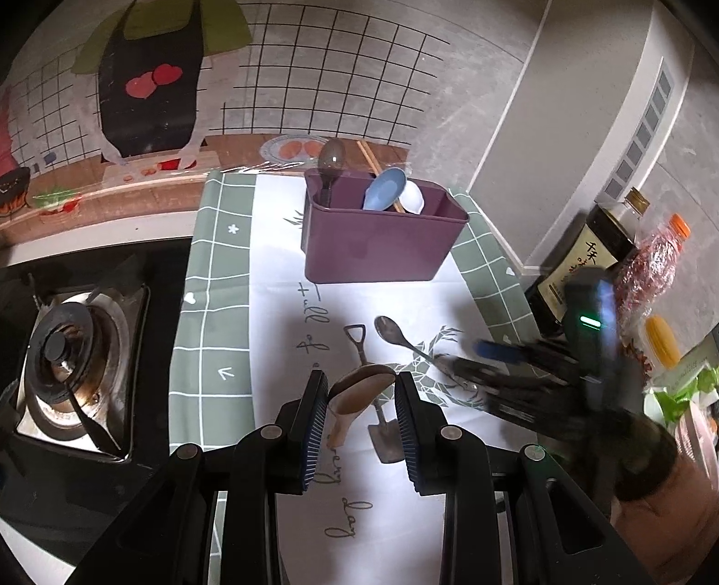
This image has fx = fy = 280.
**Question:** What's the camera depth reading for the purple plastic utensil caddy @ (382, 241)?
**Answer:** 30.2 cm.

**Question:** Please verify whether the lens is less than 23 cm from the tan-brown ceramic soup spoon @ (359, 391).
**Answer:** Yes.

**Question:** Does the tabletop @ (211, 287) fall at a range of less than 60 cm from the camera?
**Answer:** Yes.

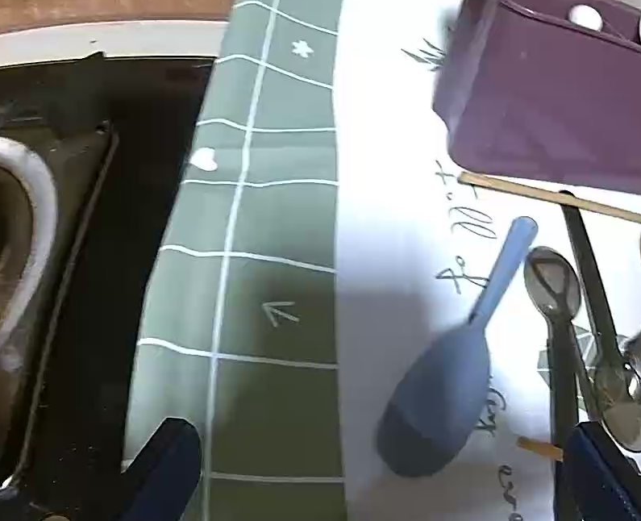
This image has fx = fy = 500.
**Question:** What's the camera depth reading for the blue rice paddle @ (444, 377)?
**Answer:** 18.2 cm.

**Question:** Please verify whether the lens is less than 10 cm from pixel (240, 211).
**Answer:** No.

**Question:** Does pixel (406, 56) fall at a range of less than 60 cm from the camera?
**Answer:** Yes.

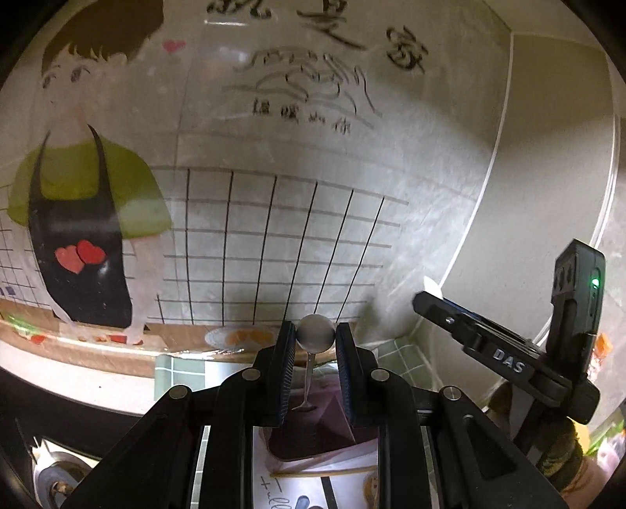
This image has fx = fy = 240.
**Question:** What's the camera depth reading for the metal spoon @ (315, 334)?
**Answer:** 11.8 cm.

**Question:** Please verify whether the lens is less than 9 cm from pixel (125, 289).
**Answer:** No.

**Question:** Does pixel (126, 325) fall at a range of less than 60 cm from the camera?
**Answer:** Yes.

